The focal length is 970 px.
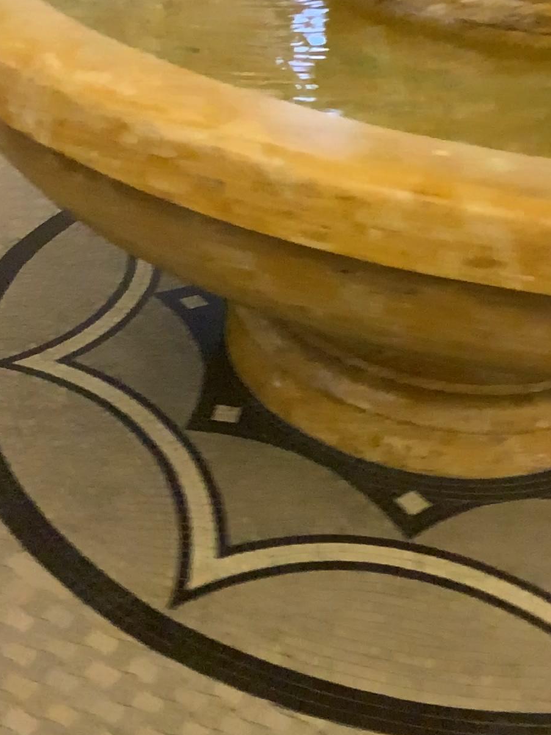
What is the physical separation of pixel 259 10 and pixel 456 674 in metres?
1.11

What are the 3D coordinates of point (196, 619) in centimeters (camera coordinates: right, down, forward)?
(-12, 37, 145)

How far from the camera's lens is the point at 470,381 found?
1.59 m

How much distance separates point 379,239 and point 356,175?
0.06 m

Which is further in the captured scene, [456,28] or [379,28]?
[379,28]

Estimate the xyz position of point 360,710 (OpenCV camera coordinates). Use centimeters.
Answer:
(12, 47, 134)

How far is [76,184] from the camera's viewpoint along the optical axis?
3.88 ft

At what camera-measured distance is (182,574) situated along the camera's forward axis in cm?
152

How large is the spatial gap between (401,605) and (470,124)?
76 cm

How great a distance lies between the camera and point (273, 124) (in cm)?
96

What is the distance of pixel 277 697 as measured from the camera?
1349 millimetres

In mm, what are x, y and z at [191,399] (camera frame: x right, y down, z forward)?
(-161, 62, 1866)

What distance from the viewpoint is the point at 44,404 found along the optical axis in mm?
1816

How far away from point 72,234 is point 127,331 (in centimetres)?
44

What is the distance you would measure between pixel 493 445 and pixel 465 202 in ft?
3.01

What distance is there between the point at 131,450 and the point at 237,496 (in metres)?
0.21

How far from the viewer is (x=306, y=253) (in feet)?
3.30

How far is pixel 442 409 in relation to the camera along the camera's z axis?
5.62 ft

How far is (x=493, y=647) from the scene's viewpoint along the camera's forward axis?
145 cm
